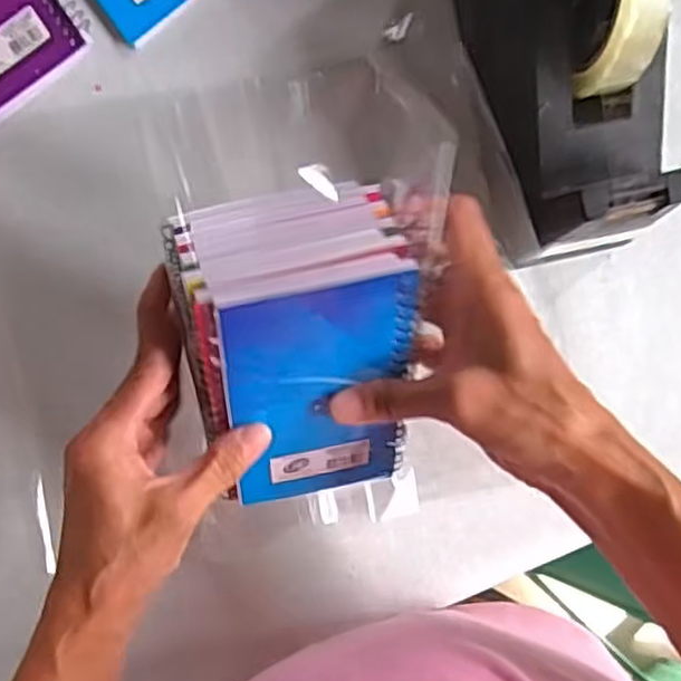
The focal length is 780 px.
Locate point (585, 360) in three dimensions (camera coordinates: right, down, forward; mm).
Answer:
(146, 16, 489)

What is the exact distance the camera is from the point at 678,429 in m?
0.497

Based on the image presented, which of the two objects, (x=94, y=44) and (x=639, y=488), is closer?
(x=639, y=488)

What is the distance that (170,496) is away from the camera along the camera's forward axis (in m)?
0.316

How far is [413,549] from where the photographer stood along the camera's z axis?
467 mm

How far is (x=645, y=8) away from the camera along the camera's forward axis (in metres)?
0.387

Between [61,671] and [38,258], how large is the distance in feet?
0.819

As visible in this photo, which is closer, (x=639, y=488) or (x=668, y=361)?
(x=639, y=488)

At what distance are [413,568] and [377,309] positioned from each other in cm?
20.5

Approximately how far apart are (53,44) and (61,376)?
0.182 m

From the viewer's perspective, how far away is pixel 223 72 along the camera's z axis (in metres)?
0.477

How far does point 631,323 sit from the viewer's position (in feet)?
1.639

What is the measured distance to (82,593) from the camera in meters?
0.305

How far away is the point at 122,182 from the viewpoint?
1.537ft

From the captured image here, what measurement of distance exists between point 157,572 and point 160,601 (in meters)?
0.150

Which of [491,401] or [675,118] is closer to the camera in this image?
[491,401]

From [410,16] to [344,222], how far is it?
19.6 cm

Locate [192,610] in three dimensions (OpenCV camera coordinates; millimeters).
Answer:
(-91, 165, 451)

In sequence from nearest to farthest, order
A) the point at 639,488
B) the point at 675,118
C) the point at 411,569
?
the point at 639,488 → the point at 411,569 → the point at 675,118

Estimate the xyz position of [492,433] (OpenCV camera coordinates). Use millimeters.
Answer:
(62, 40, 323)

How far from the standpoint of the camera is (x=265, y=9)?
48.4cm

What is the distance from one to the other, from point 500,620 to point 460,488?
0.087 metres

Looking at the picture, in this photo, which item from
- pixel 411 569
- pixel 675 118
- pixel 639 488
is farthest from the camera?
pixel 675 118
